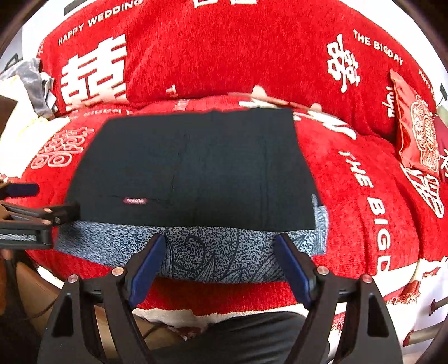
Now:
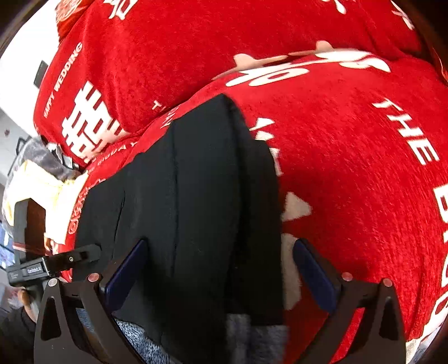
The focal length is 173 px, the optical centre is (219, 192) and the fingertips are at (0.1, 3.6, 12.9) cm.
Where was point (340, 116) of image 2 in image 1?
[319, 150]
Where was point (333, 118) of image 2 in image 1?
[315, 150]
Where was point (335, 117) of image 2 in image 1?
[316, 150]
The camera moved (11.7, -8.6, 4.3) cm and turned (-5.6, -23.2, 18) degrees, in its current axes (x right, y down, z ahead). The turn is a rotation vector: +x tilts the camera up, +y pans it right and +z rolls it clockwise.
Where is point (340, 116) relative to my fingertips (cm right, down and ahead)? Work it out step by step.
In image 1: (319, 150)
Lens distortion: large, but it has little effect on this depth
With the camera's turn undone = (319, 150) rotated by (5.6, 23.2, -18) degrees = (423, 52)
Disparity in x = 423 - 340 = 83 px
Pixels from centre = 423 - 219 = 204 px
Depth = (focal length × move right - pixels from centre × move ahead) / disparity = (173 × 11.7 - 204 × 4.3) / 83 = (2024.1 - 877.2) / 83 = 1146.9 / 83 = 13.8 cm
Right of the camera ≈ 13.1 cm
Down from the camera ≈ -8.3 cm
Offset = (right, down, depth) - fingertips = (13.1, -8.3, 13.8) - (0.1, 3.6, 12.9) = (13.0, -11.9, 0.9) cm
Between the fingers? no
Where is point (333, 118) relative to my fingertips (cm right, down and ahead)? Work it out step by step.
In image 1: (315, 150)
Lens distortion: large, but it has little effect on this depth
With the camera's turn undone = (315, 150) rotated by (5.6, 23.2, -18) degrees = (416, 55)
Disparity in x = 416 - 333 = 83 px
Pixels from centre = 416 - 219 = 197 px
Depth = (focal length × move right - pixels from centre × move ahead) / disparity = (173 × 11.7 - 197 × 4.3) / 83 = (2024.1 - 847.1) / 83 = 1177 / 83 = 14.2 cm
Right of the camera ≈ 12.2 cm
Down from the camera ≈ -8.0 cm
Offset = (right, down, depth) - fingertips = (12.2, -8.0, 14.2) - (0.1, 3.6, 12.9) = (12.1, -11.6, 1.3) cm
Between the fingers? no
